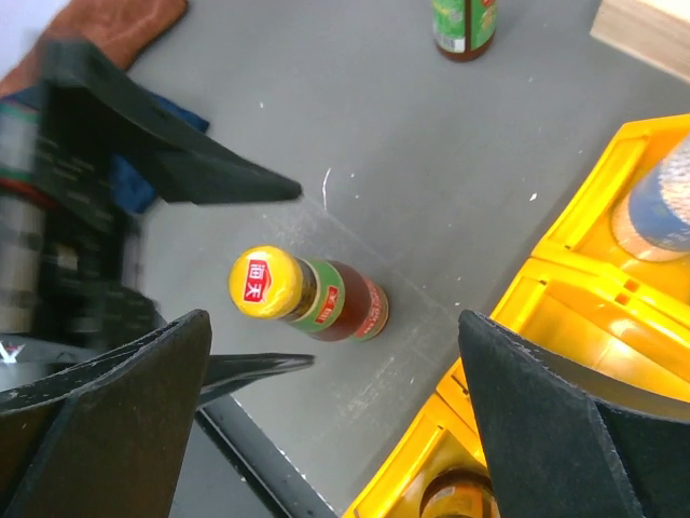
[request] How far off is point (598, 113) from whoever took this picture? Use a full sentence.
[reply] Point (598, 113) lies at roughly 340 mm from the camera.
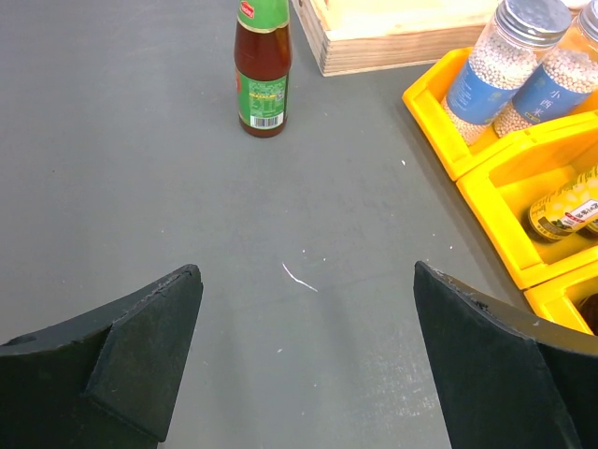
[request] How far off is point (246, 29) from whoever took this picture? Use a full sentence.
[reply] Point (246, 29) lies at roughly 291 mm from the camera.
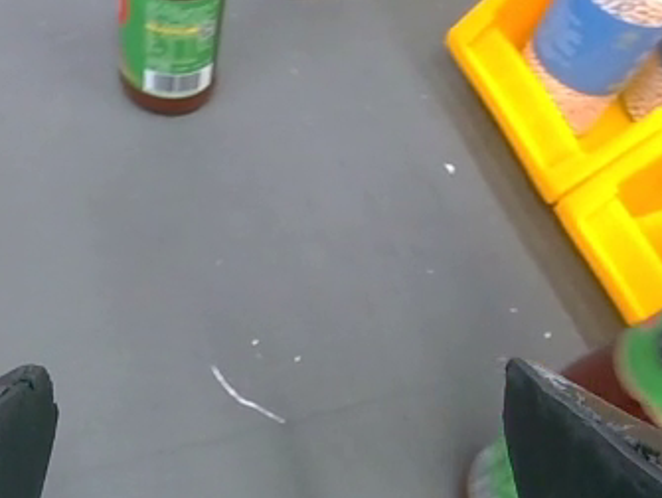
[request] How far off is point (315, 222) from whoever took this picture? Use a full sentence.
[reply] Point (315, 222) lies at roughly 401 mm from the camera.
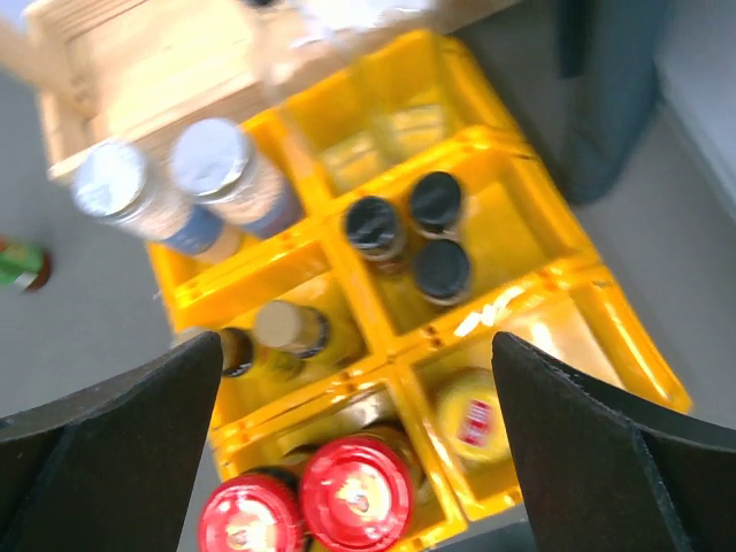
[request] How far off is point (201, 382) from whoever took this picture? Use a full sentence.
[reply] Point (201, 382) lies at roughly 127 mm from the camera.
